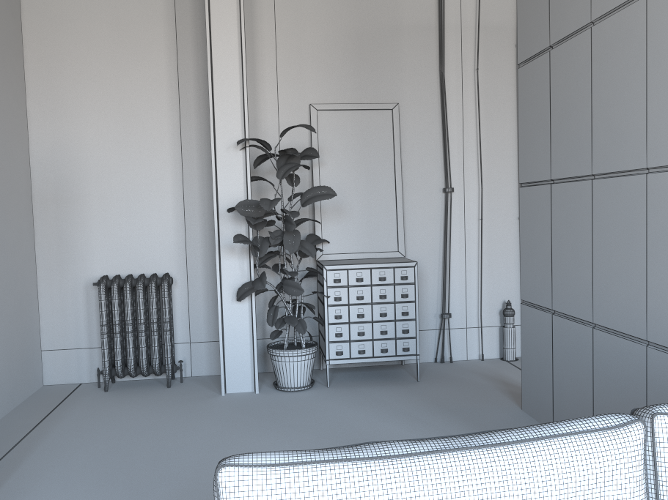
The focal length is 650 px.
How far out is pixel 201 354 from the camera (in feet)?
19.5

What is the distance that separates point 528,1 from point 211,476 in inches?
141

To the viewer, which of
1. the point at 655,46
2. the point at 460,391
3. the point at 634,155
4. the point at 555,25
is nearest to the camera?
the point at 655,46

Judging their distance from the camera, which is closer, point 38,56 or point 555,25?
point 555,25

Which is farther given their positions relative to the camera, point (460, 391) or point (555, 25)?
point (460, 391)

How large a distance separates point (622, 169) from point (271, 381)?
3.50m

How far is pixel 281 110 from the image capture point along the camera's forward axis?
5.90 meters

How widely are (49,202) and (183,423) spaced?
2.45m

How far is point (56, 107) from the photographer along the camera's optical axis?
568 cm

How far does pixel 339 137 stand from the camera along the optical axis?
5.92 meters

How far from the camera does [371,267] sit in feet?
17.7

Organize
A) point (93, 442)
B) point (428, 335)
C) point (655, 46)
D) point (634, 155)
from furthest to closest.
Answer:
point (428, 335)
point (93, 442)
point (634, 155)
point (655, 46)

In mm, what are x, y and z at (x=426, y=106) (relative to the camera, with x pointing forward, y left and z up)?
(6044, -860, 1337)

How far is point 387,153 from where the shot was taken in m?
5.97

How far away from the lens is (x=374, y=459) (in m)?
1.46

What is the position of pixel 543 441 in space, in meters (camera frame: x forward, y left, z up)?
(1.50, -0.49, -0.44)

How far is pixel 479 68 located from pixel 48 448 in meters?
4.76

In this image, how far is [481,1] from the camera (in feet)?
19.9

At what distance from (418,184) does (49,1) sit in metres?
3.59

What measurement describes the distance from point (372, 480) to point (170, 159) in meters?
4.84

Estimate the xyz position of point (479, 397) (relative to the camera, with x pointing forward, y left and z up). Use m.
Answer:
(4.98, -1.12, -1.14)

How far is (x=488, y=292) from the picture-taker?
6.21m

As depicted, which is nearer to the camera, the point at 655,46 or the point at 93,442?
the point at 655,46
